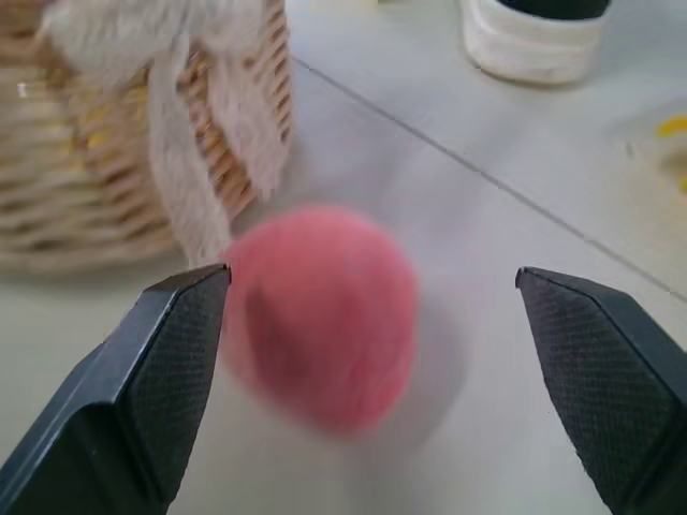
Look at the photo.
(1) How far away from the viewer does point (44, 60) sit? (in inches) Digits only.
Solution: 4.6
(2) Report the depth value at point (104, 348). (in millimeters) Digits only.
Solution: 64
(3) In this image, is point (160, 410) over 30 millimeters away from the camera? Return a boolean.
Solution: True
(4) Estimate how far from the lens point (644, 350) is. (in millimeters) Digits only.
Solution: 63
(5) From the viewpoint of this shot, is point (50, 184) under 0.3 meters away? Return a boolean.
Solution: True
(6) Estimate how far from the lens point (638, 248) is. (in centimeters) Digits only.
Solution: 22.4
